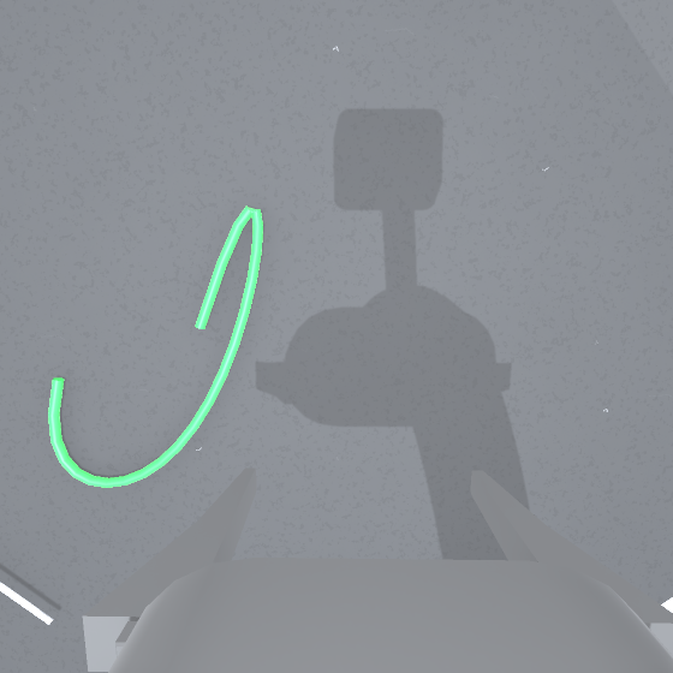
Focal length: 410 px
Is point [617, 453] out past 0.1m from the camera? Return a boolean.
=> true
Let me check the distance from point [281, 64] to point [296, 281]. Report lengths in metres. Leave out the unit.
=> 0.108
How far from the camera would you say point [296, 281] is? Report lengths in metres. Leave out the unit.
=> 0.220
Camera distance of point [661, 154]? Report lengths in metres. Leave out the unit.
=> 0.212
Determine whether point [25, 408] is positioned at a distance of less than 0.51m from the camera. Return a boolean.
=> true
